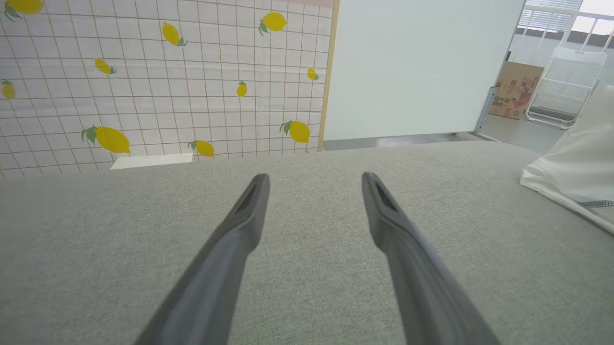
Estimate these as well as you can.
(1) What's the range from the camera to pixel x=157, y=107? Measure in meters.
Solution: Approximately 0.674 m.
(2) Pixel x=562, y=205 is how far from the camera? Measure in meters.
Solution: Depth: 0.276 m.
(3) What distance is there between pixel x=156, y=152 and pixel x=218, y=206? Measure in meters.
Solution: ~0.653 m
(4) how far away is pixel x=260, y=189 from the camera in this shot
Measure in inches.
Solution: Depth: 3.7 in.
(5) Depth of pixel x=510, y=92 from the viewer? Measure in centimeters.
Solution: Roughly 222.3 cm from the viewpoint.
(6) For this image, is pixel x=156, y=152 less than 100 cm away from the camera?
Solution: Yes
